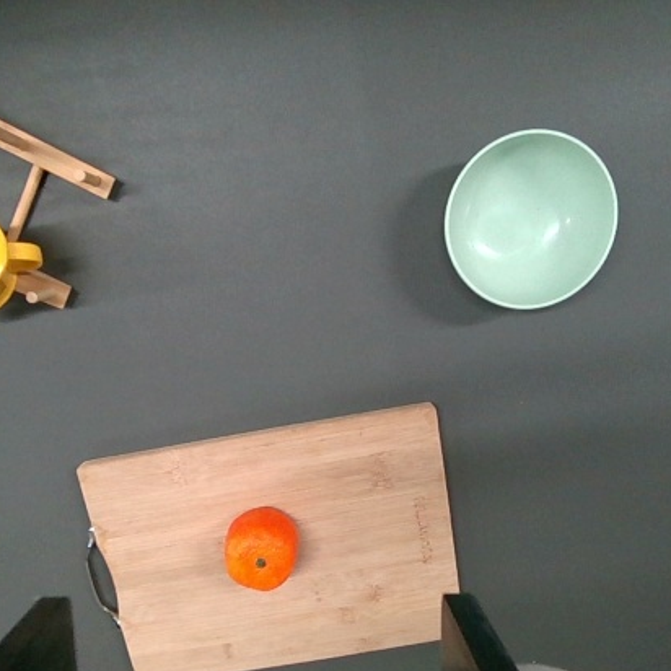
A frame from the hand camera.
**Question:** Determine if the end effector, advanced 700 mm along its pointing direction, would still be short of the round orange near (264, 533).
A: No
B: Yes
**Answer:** A

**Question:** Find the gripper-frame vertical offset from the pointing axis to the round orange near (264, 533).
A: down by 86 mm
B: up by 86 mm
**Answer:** A

